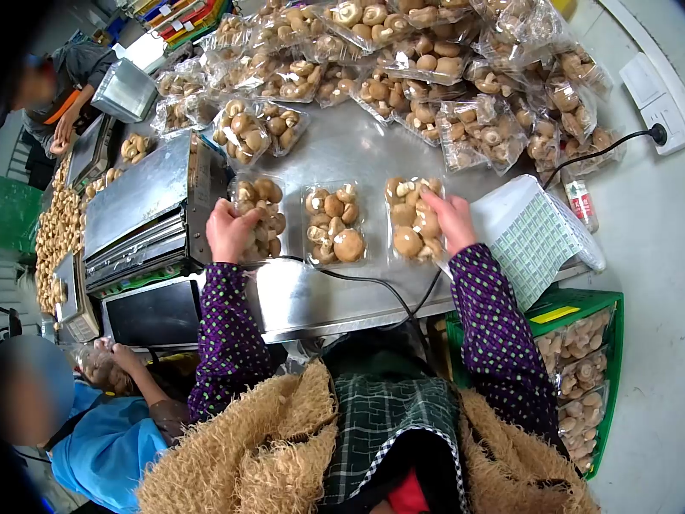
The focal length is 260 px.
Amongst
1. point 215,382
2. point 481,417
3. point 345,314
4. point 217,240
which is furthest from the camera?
point 345,314

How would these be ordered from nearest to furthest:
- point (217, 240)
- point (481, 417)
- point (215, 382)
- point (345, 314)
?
point (481, 417) < point (215, 382) < point (217, 240) < point (345, 314)

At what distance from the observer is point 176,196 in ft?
1.399

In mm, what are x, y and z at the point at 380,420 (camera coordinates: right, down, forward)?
(33, 157, 216)

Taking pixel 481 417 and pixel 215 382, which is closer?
pixel 481 417

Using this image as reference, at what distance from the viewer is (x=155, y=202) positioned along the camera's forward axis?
44.0 cm

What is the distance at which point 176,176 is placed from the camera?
43.1 cm

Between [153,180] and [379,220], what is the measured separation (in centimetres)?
50.4

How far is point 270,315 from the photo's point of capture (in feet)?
2.150

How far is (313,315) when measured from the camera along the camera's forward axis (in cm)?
54.5

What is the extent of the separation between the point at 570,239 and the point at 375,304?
46.0 centimetres

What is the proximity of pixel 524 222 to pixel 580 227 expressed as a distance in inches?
6.13

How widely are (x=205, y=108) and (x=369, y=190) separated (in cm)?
54.3

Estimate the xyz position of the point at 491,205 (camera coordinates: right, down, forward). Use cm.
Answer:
(28.5, -10.2, 44.2)

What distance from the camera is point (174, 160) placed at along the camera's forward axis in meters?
0.436

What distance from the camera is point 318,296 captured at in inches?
21.19

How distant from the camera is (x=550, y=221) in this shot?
0.421 metres

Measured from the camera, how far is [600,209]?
1.268ft

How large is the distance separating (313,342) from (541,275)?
1.104 metres

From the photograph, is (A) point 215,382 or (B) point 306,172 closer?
(A) point 215,382

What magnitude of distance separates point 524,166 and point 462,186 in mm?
175

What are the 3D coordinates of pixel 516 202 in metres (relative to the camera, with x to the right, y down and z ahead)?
(0.336, -0.109, 0.424)
